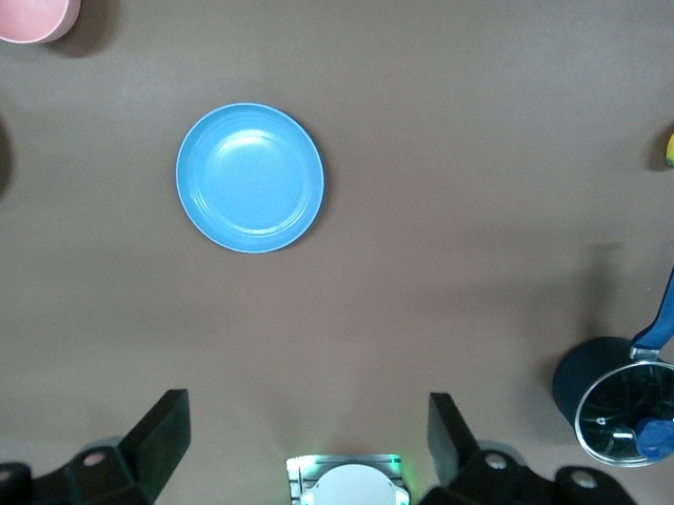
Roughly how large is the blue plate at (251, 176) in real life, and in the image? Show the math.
Actual size: about 20.1 cm
Edge pixels: (250, 103), (250, 253)
Size in the image = 253 - 103 = 150 px
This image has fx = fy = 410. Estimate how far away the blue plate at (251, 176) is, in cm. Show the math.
Depth = focal length * actual size / size in the image = 410 * 20.1 / 150 = 54.9 cm
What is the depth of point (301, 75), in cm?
53.0
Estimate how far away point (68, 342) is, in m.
0.646
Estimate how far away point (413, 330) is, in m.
0.625
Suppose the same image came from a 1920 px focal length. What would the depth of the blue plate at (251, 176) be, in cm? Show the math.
Depth = focal length * actual size / size in the image = 1920 * 20.1 / 150 = 257.3 cm
